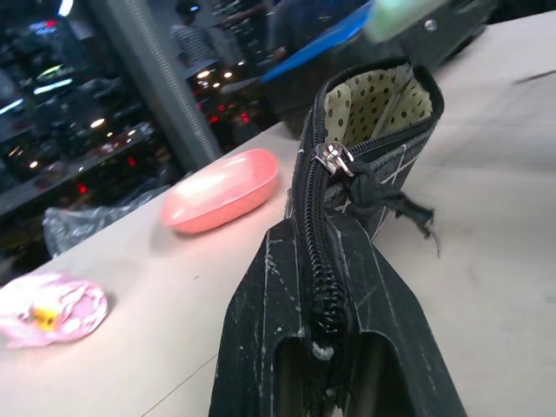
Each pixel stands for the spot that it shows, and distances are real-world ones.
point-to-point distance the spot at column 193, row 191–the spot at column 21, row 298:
217 mm
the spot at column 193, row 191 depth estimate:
456 mm
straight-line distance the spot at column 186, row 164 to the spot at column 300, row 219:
865 mm
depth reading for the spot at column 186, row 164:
899 mm
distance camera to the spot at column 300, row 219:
78 mm
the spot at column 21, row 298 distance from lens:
306 mm
